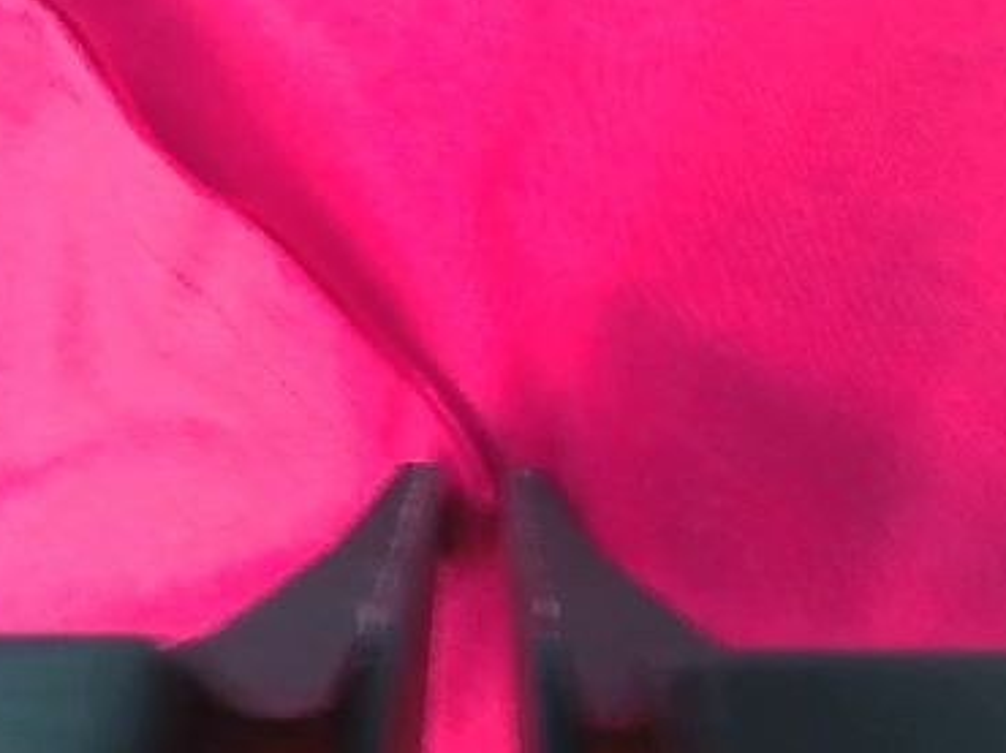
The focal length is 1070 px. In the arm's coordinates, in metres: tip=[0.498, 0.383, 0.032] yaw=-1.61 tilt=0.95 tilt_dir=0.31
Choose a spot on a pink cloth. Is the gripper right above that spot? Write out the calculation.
Pink cloth: at (798, 131)
Where the gripper would land: (474, 494)
Gap right in the picture ≈ 0.045 m
Gap up in the picture ≈ 0.049 m
Picture right, in the arm's axes = (cos(yaw), sin(yaw)) = (cos(-1.61), sin(-1.61)) = (-0.039, -0.999)
Picture up, in the arm's axes = (-sin(yaw), cos(yaw)) = (0.999, -0.039)
Move = gap right × picture right + gap up × picture up = 0.045 × (-0.039, -0.999) + 0.049 × (0.999, -0.039) = (0.047, -0.047) m
New position = tip + move = (0.498, 0.383) + (0.047, -0.047) = (0.545, 0.336) m
Length of the move = √(0.047² + (-0.047)²) = 0.066 m
Lined up (within 0.02 m)? 0.066 ≥ 0.02, so no
